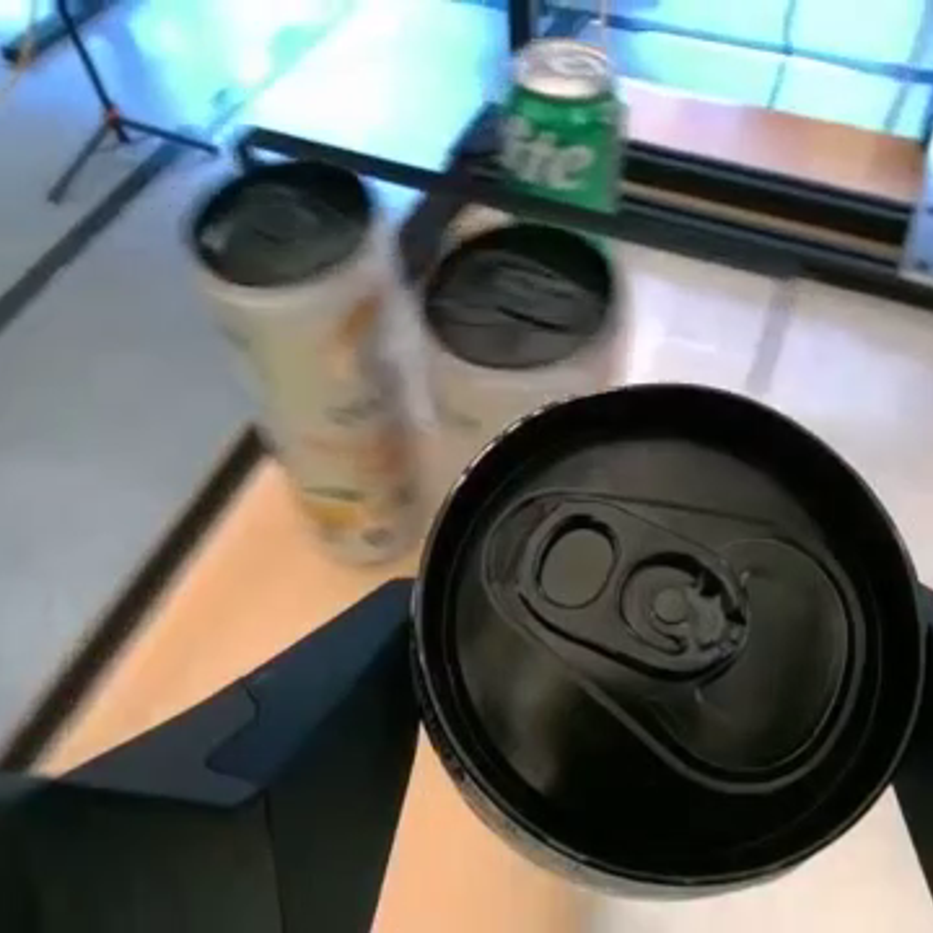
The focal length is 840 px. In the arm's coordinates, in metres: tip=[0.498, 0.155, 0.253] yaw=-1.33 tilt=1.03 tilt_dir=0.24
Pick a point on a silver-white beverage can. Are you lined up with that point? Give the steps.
Silver-white beverage can: pixel (527, 288)
Going straight down, the gripper lands at: (609, 620)
Error right in the image ~ -0.012 m
Error up in the image ~ 0.120 m
Image right, in the arm's axes = (cos(yaw), sin(yaw)) = (cos(-1.33), sin(-1.33)) = (0.238, -0.971)
Image up, in the arm's axes = (-sin(yaw), cos(yaw)) = (0.971, 0.238)
Move = error right * image right + error up * image up = -0.012 * (0.238, -0.971) + 0.120 * (0.971, 0.238) = (0.114, 0.040) m
Goal = tip + move = (0.498, 0.155) + (0.114, 0.040) = (0.612, 0.195) m
Length of the move = sqrt(0.114**2 + 0.040**2) = 0.121 m
Lined up (within 0.02 m)? 0.121 >= 0.02, so no
